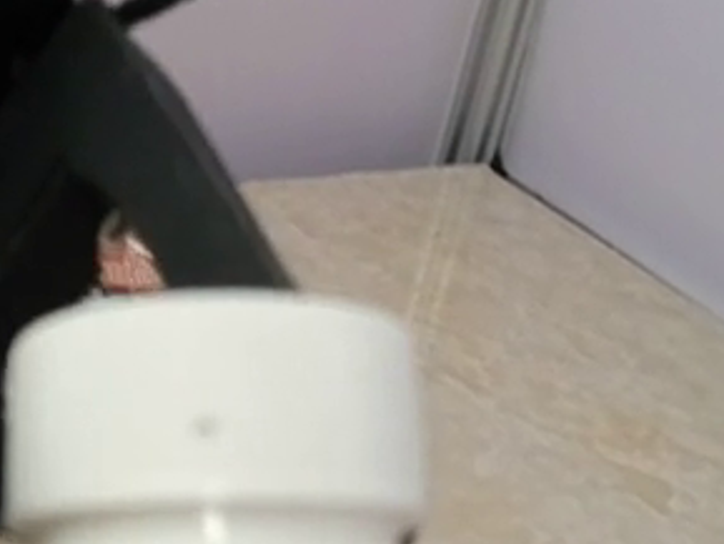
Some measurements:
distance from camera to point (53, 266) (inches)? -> 5.9in
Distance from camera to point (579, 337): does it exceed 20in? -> yes
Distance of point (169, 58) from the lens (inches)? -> 31.1in
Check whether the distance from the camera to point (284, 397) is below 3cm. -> no
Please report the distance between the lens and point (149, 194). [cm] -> 13.9cm
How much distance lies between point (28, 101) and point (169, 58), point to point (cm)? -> 65.5cm
